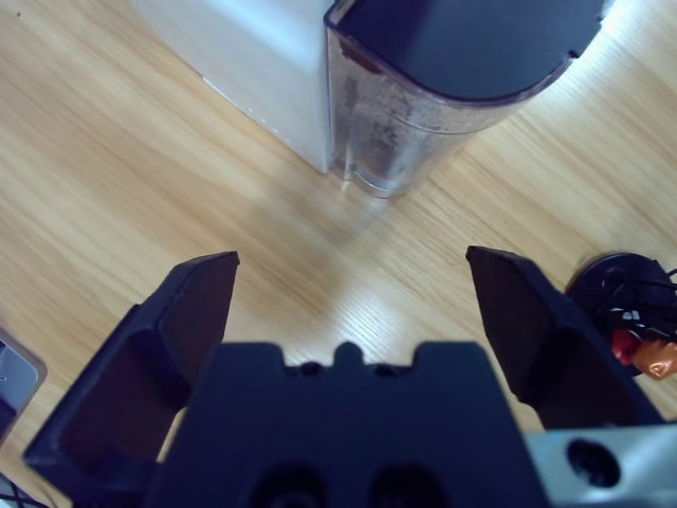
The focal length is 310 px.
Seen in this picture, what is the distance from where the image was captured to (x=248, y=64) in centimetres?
15.8

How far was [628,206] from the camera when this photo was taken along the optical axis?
10.90 inches

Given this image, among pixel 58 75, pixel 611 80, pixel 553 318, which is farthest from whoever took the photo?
pixel 611 80

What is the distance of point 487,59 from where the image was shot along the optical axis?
98 mm

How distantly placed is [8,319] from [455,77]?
370 millimetres

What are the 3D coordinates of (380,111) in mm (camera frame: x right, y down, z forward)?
(13, -62, 124)

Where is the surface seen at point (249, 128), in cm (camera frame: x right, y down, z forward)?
(-8.1, -11.6, 25.9)

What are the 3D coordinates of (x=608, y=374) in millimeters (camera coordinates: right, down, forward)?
(54, 21, 63)

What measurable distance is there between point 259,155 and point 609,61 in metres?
0.32

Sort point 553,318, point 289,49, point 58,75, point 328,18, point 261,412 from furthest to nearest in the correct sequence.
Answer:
1. point 58,75
2. point 289,49
3. point 328,18
4. point 553,318
5. point 261,412

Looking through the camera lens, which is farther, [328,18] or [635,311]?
[635,311]

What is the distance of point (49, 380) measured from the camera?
0.847 feet

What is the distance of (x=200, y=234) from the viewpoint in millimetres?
260

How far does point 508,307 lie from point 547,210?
22.7 centimetres

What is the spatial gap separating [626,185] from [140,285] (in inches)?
16.94

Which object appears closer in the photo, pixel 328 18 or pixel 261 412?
pixel 261 412

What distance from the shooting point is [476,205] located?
27.0 centimetres

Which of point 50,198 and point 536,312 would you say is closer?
point 536,312

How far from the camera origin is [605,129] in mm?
273

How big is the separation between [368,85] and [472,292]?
0.21 meters

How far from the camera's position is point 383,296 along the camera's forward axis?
0.27 metres

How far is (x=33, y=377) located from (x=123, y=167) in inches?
7.40

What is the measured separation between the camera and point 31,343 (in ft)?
0.84
